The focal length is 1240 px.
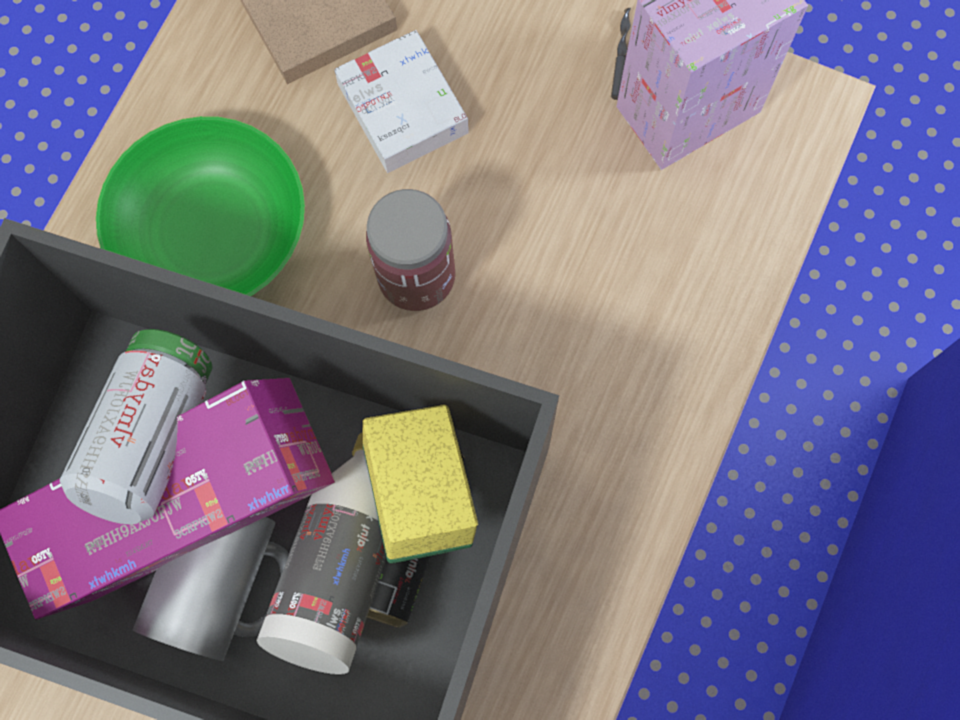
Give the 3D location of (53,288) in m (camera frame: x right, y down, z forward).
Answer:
(-0.306, -0.051, 0.892)

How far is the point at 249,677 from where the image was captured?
0.894 meters

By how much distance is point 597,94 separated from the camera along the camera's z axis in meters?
1.014

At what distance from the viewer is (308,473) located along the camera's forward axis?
2.599ft

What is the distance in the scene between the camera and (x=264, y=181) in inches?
38.77

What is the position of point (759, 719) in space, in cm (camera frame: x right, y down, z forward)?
(33.4, 43.0, 148.4)

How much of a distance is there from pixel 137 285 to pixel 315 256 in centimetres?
18.3

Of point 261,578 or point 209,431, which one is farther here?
point 261,578

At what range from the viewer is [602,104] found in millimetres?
1012

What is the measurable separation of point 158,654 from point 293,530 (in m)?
0.130

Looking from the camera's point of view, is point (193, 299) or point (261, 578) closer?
point (193, 299)

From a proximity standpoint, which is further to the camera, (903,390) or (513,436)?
(903,390)

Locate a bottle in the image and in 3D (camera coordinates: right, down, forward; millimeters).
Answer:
(329, 575), at (-96, 138, 793)

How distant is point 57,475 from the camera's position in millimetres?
935

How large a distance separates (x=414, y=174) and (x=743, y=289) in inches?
10.89

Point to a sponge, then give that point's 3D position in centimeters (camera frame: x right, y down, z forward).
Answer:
(418, 483), at (-3.9, 7.8, 78.8)

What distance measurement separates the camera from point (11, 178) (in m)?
1.684

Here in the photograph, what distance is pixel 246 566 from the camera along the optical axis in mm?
853

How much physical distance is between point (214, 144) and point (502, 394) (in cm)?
35.9
